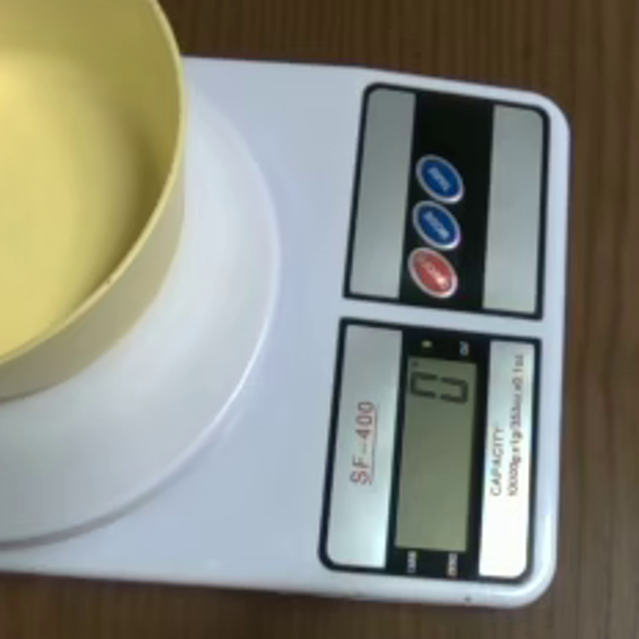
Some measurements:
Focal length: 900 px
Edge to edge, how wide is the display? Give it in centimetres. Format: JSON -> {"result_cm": 1.9}
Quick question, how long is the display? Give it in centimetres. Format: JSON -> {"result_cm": 5.1}
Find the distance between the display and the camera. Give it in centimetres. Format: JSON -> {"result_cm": 23.9}
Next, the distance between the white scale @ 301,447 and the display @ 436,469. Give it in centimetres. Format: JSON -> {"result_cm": 3.6}
